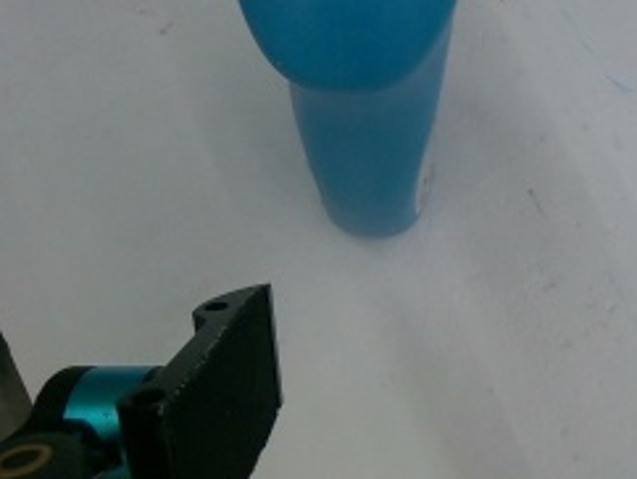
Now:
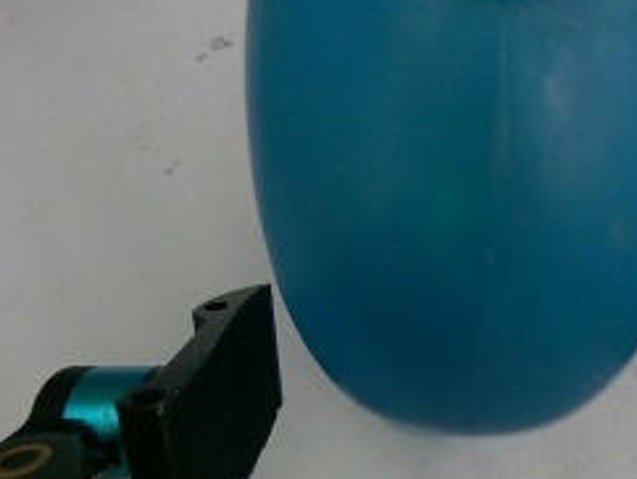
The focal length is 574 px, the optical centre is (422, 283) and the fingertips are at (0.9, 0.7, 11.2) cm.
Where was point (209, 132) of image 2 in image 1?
[197, 1]
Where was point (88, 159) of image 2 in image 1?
[95, 19]
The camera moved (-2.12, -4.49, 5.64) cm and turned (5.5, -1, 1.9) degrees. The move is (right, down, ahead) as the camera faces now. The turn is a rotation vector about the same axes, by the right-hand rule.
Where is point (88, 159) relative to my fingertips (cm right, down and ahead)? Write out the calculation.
Same point in image 1: (95, 19)
Lens distortion: small
Without the rotation = (95, 19) rotated by (-5.5, 1, -1.9) degrees = (113, 95)
Parallax in y = 95 - 159 = -64 px
Pixels from centre = 95 - 283 = -188 px
Depth = (focal length × move down - pixels from centre × move ahead) / parallax = (574 × (-4.49) - (-188) × 5.64) / (-64) = (-2577.26 - (-1060.32)) / (-64) = -1516.94 / (-64) = 23.7 cm
Right of the camera ≈ -13.9 cm
Down from the camera ≈ -5.2 cm
Offset = (right, down, depth) - fingertips = (-13.9, -5.2, 23.7) - (0.9, 0.7, 11.2) = (-14.8, -5.9, 12.5) cm
Between the fingers? no
